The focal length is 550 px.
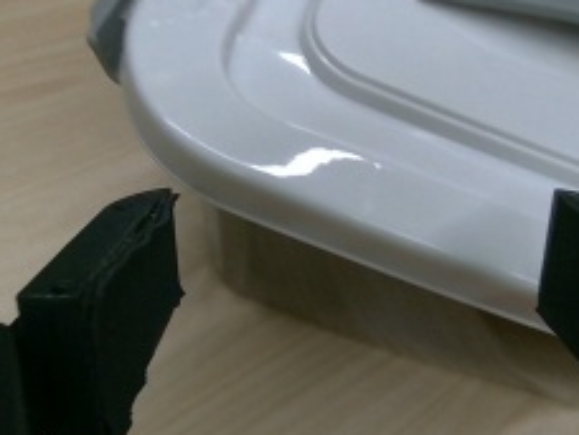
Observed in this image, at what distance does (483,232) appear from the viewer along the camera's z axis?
125 millimetres

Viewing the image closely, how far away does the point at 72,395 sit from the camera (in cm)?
7.1

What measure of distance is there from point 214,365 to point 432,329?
0.315ft

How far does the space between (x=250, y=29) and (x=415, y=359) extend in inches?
6.09

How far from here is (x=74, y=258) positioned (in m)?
0.08

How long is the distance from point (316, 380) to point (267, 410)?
2.3 cm

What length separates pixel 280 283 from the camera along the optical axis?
9.59 inches

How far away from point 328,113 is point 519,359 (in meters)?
0.16

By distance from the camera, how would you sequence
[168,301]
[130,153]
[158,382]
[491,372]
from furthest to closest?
[130,153], [491,372], [158,382], [168,301]

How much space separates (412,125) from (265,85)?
4.3 cm

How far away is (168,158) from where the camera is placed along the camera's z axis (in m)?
0.13

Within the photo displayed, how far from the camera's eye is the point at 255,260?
0.24 metres

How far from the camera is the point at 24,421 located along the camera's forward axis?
0.06 m

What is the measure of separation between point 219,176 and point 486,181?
0.223ft

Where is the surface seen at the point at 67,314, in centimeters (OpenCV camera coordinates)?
(-2.7, 1.2, 6.8)

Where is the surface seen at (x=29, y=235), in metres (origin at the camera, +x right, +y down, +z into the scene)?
(-0.110, 0.007, 0.237)

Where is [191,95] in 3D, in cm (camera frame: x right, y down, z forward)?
(-2.3, -2.9, 13.1)

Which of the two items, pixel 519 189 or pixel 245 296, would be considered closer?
pixel 519 189

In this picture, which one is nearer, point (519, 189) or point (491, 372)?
point (519, 189)

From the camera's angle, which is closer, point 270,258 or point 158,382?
point 158,382

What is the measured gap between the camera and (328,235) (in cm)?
12.5

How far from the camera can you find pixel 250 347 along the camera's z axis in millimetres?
231

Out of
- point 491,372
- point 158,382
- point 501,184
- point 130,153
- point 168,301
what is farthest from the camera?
point 130,153
